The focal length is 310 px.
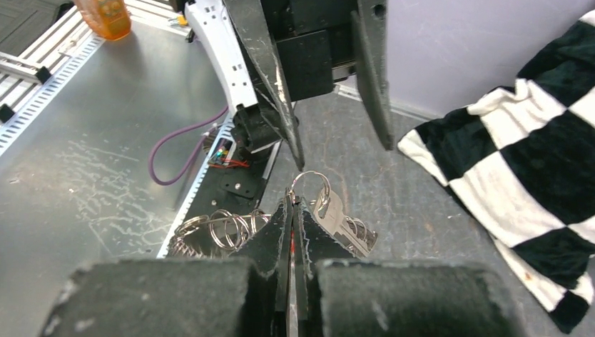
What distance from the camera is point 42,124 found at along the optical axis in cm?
58.7

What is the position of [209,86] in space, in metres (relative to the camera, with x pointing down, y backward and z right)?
(-0.185, -0.692, -0.198)

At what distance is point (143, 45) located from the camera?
2.356 ft

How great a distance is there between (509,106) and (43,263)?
0.837m

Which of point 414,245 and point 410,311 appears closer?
point 410,311

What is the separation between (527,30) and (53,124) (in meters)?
0.932

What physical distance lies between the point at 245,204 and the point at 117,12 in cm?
51.0

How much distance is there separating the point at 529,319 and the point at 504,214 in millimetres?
193

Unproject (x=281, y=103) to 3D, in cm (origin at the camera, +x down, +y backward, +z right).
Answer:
(-3.8, -18.2, -1.0)

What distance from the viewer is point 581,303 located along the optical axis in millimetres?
572

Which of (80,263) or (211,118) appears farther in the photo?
(211,118)

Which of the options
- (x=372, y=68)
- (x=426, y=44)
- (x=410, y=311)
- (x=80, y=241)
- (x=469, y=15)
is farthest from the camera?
(x=426, y=44)

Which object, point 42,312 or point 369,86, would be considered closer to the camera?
point 369,86

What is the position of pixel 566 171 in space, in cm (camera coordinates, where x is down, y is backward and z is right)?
(0.5, -48.6, 42.7)

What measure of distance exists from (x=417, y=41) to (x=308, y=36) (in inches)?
22.10

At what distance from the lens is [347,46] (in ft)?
0.739

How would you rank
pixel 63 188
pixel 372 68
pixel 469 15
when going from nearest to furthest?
pixel 372 68 < pixel 63 188 < pixel 469 15

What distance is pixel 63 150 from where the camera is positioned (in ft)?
1.869

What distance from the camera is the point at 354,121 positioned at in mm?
712

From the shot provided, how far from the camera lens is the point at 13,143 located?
22.11 inches

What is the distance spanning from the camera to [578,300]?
57.4cm

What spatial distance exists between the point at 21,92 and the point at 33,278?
1.255ft

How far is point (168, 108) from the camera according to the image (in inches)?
25.49
